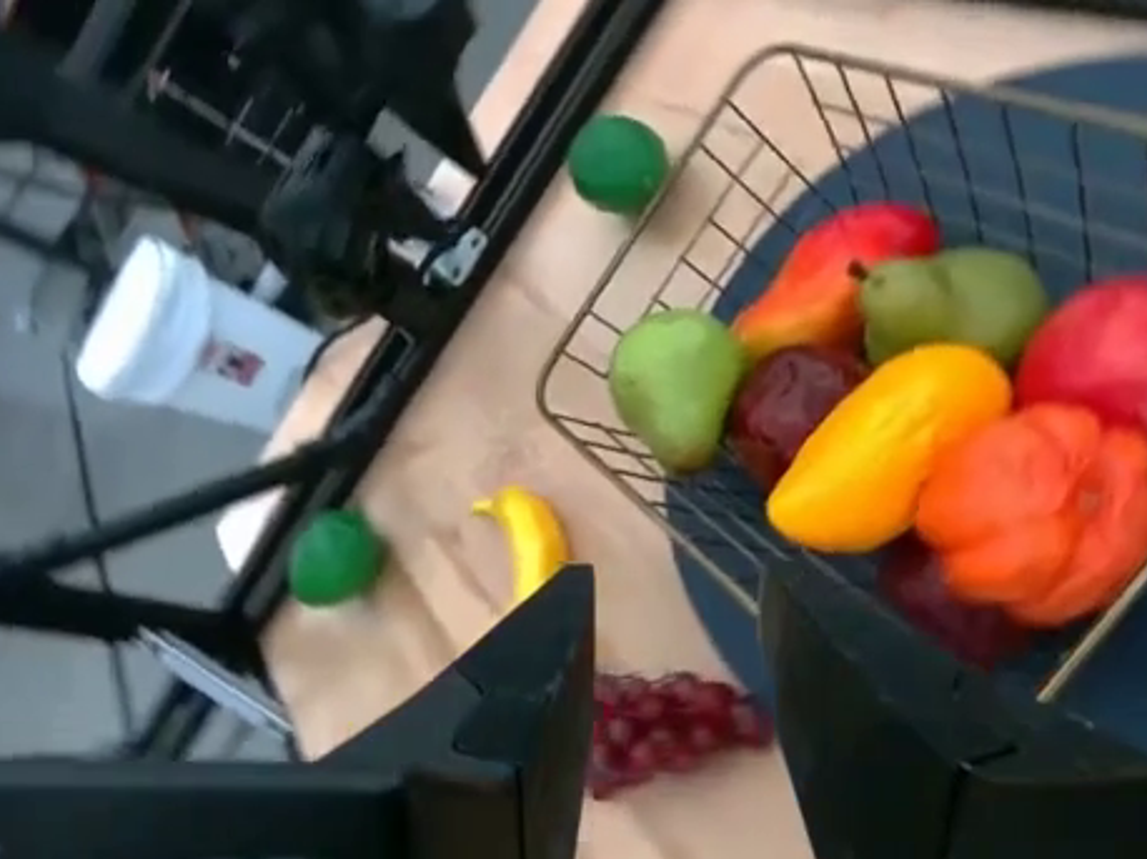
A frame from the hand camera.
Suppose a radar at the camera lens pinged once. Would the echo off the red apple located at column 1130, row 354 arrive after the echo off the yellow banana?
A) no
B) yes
A
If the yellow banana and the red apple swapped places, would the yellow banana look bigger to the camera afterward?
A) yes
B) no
A
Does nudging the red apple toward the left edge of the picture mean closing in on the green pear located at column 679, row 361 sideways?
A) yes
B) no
A
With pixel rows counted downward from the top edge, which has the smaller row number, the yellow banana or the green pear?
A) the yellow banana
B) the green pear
B
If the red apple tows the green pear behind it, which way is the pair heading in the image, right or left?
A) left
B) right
B
